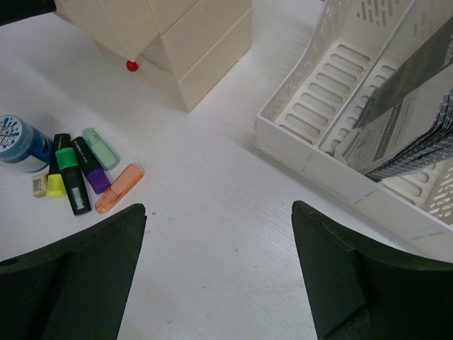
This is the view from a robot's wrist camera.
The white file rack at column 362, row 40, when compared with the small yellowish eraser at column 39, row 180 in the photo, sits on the right.
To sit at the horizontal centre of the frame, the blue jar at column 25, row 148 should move right.
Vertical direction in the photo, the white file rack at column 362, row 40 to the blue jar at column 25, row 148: down.
